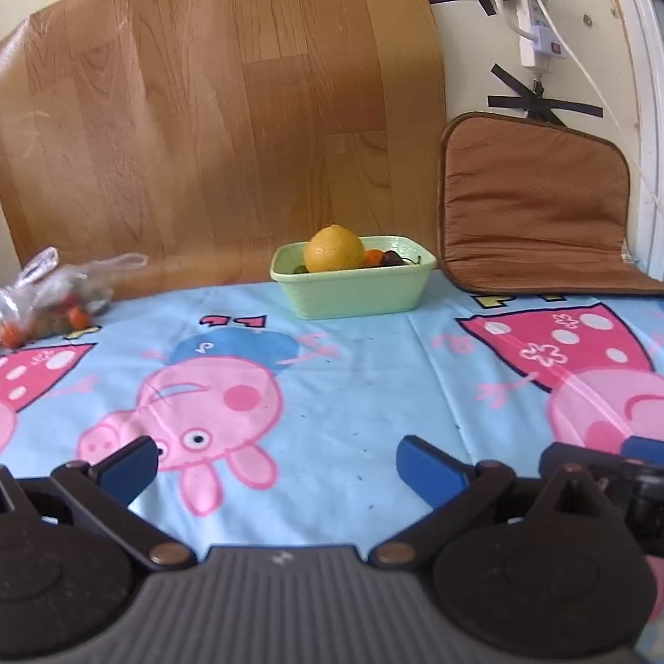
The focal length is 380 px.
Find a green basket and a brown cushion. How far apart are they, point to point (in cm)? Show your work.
Green basket: pixel (364, 291), depth ≈ 36.1 cm
Brown cushion: pixel (532, 196), depth ≈ 43.7 cm
Difference in the image plane ≈ 33.4 cm
Depth difference = 43.7 − 36.1 = 7.6 cm
Straight-line distance = √(difference in the image plane² + depth difference²) = √(33.4² + 7.6²) = 34.3 cm
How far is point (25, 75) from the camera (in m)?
0.392
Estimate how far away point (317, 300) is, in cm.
37.1
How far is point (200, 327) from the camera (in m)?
0.412
